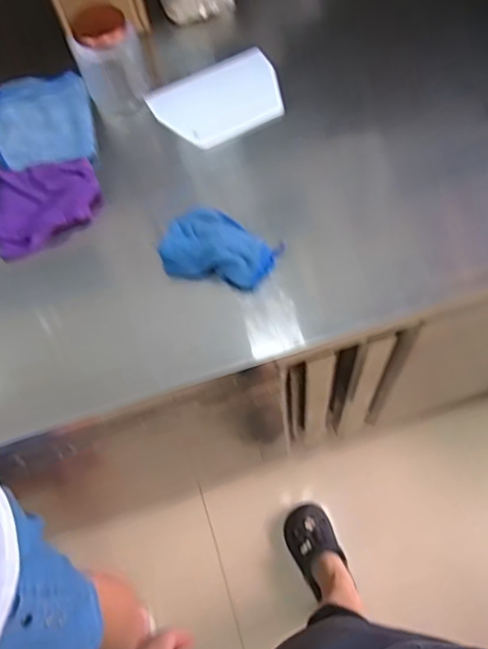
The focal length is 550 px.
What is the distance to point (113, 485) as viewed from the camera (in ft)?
4.562

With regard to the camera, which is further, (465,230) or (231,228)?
(465,230)

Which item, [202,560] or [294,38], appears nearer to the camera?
[294,38]

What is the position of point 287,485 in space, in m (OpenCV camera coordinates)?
(0.114, 0.418, 1.390)

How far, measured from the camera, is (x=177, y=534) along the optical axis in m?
1.382

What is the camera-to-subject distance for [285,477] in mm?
1398

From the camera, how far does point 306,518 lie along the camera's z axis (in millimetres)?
1295

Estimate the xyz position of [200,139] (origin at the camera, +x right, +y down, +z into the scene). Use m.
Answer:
(-0.058, -0.261, 0.829)

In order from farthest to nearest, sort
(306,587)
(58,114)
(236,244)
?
(306,587) → (58,114) → (236,244)

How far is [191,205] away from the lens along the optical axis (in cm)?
135.0

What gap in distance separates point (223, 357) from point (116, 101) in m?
0.759

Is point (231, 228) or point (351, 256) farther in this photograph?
point (351, 256)

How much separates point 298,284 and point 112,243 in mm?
503

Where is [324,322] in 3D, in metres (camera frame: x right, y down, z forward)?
(0.238, 0.001, 1.589)

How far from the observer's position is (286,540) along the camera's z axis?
1334 mm

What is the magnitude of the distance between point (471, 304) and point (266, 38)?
0.866 metres

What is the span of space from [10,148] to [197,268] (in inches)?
13.21

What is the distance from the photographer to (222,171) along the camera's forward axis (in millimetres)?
1336

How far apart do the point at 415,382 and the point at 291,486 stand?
1.533 feet

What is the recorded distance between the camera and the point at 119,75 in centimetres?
83.0

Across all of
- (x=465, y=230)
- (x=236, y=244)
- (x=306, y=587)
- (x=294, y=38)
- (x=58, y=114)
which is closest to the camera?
(x=236, y=244)

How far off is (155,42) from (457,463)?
4.073 feet

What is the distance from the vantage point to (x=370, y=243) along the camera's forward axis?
1.477 m
